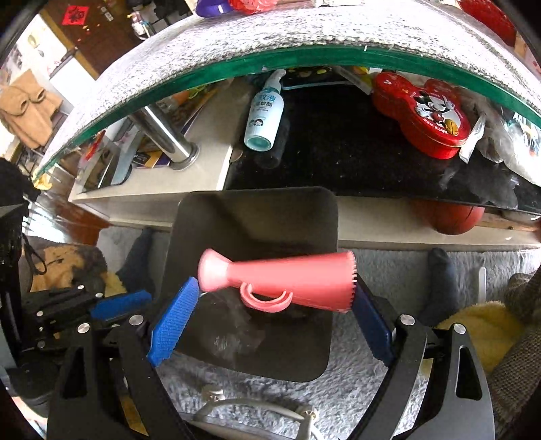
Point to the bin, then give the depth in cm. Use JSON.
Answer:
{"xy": [257, 193], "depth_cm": 22.6}

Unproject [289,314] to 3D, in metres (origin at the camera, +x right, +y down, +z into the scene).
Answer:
(0.018, 0.082, 0.174)

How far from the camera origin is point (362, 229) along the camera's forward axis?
13.61 inches

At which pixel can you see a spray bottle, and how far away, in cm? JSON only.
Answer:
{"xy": [265, 112], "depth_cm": 23.9}

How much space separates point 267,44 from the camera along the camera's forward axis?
0.07 metres

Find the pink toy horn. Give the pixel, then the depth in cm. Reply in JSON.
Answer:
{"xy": [277, 281], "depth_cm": 10.6}

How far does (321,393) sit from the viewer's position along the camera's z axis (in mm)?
303

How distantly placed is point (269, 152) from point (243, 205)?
85mm

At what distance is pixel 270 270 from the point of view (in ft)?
0.36

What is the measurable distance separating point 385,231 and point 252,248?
10.18 inches

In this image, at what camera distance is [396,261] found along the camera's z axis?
1.168 feet

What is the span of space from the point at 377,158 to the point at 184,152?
0.848 feet

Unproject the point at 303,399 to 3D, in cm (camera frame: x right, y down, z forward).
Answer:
(6.8, 35.9, 30.4)

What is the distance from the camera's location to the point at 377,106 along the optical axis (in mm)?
238

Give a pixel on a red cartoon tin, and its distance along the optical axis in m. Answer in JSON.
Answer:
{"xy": [423, 115], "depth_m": 0.173}

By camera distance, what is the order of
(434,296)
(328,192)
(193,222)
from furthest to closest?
(434,296) → (193,222) → (328,192)

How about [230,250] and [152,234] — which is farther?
[152,234]

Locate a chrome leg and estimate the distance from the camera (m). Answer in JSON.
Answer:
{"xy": [166, 139], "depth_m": 0.237}

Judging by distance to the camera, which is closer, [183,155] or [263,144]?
[263,144]

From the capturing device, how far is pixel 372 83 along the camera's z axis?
8.80 inches

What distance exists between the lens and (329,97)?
273 mm

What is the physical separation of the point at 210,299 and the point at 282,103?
262 mm

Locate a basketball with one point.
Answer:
[450,220]
